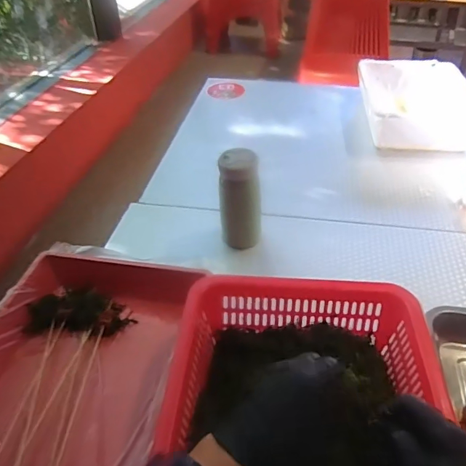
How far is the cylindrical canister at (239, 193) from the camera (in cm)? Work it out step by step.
Edges: (238, 148), (241, 250)
Physical size ≈ 16.1 cm
Size in the image = √((241 - 238)² + (250 - 148)²) = 102 px
Focal length ≈ 450 px
Distance = focal length · physical size / size in the image = 450 · 16.1 / 102 = 71.0 cm
